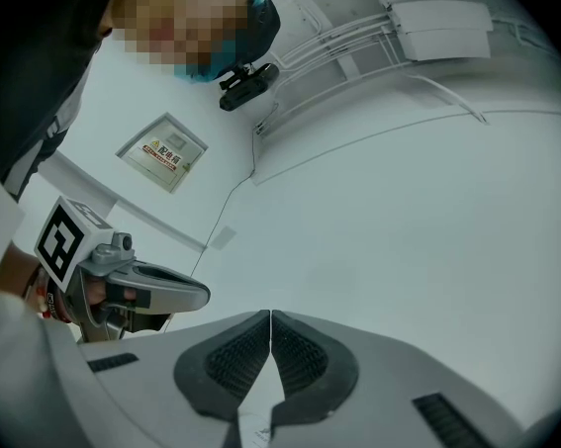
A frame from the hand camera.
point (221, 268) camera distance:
94.1 centimetres.
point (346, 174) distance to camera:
74.0 centimetres.
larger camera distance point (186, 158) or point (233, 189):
Point (233, 189).
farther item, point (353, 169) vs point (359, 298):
Point (353, 169).
